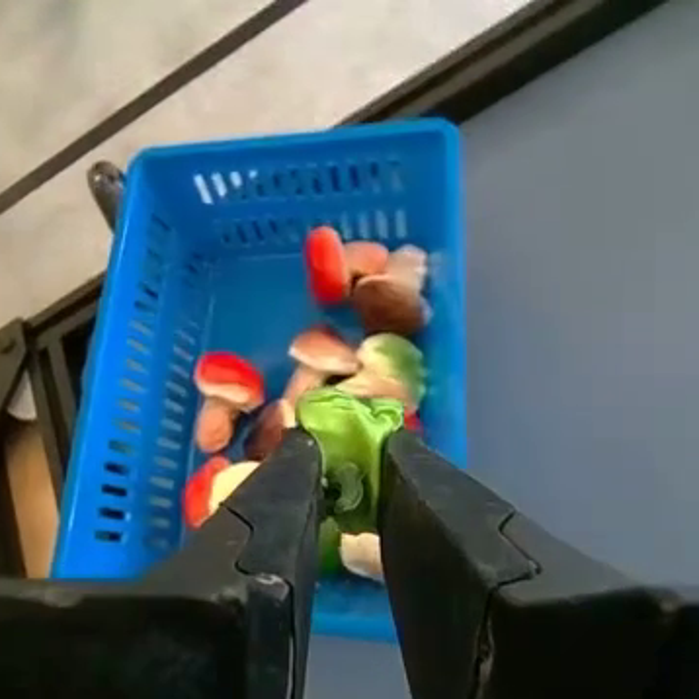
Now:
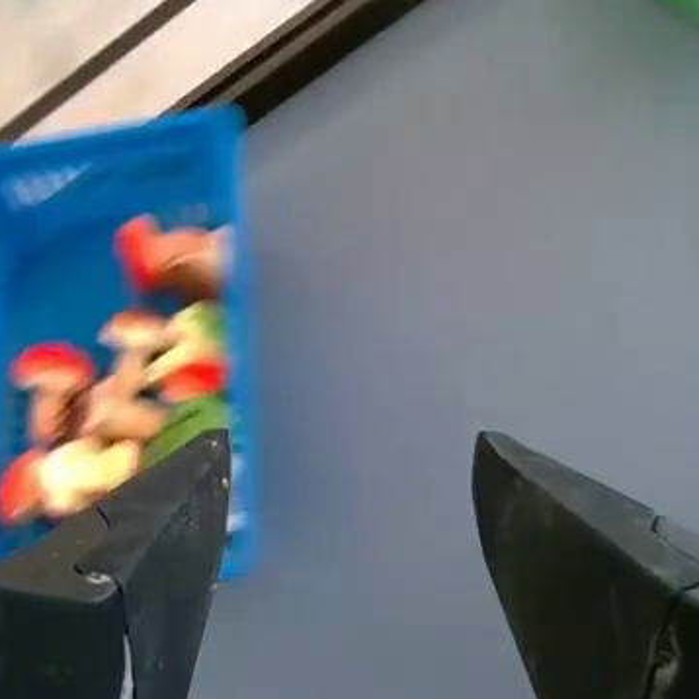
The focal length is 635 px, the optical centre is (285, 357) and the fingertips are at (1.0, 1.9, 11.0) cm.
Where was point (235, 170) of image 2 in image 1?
[456, 187]
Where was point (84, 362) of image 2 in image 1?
[258, 380]
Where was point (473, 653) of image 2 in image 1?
out of view
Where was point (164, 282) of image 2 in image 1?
[352, 301]
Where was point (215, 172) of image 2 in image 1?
[438, 189]
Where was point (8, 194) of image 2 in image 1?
[198, 192]
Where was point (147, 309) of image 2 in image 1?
[327, 328]
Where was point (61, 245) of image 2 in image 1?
[239, 248]
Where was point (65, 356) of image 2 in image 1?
[240, 371]
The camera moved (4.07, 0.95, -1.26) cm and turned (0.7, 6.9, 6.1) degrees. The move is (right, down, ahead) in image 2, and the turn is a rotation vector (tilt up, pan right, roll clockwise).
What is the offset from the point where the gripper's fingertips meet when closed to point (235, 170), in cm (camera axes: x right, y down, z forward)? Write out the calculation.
In image 1: (456, 187)
Lens distortion: small
With the camera's turn undone = (456, 187) rotated by (-0.7, -6.9, -6.1) degrees = (358, 186)
Disparity in x = 358 − 235 = 123 px
Pixels from centre = 358 − 285 = 73 px
Depth = (focal length × move right − pixels from centre × move ahead) / disparity = (635 × 4.07 − 73 × (-1.26)) / 123 = (2584.45 − (-91.98)) / 123 = 2676.43 / 123 = 21.8 cm
Right of the camera = (x − centre x) × depth / focal length = (235 − 285) × 21.8 / 635 = -1.7 cm
Down from the camera = (y − centre y) × depth / focal length = (170 − 357) × 21.8 / 635 = -6.4 cm
Offset = (right, down, depth) − fingertips = (-1.7, -6.4, 21.8) − (1.0, 1.9, 11.0) = (-2.7, -8.3, 10.8) cm
Is that point where the fingertips would close? no
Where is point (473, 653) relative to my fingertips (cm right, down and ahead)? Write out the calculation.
In image 1: out of view, so can't triangulate
Depth by eye ≈ 19.4 cm
Right of the camera = (x − centre x) × depth / focal length = (473 − 285) × 19.4 / 635 = 5.7 cm
Down from the camera = (y − centre y) × depth / focal length = (653 − 357) × 19.4 / 635 = 9.0 cm
Offset = (right, down, depth) − fingertips = (5.7, 9.0, 19.4) − (1.0, 1.9, 11.0) = (4.7, 7.1, 8.4) cm
Is that point where the fingertips would close? no
